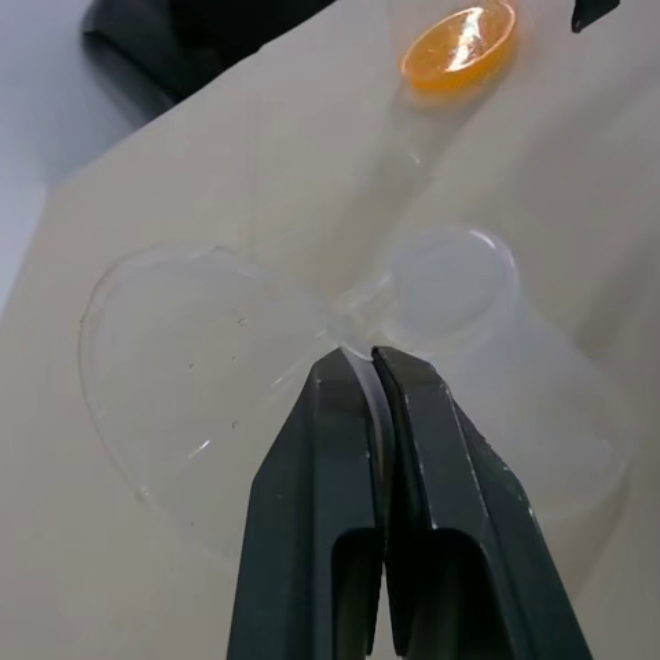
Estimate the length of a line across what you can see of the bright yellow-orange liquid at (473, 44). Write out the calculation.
Actual size ~ 8.9 cm
Endpoints: (405, 79), (516, 23)
Size in the image = sqrt((516 - 405)**2 + (79 - 23)**2) = 124 px
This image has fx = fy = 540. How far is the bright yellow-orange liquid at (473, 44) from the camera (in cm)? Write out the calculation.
Distance from the camera = focal length * actual size / size in the image = 540 * 8.9 / 124 = 38.8 cm
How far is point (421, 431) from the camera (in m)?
0.069
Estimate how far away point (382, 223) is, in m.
0.352
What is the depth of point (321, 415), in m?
0.070
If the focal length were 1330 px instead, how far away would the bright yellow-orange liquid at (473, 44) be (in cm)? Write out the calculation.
Distance from the camera = focal length * actual size / size in the image = 1330 * 8.9 / 124 = 95.5 cm
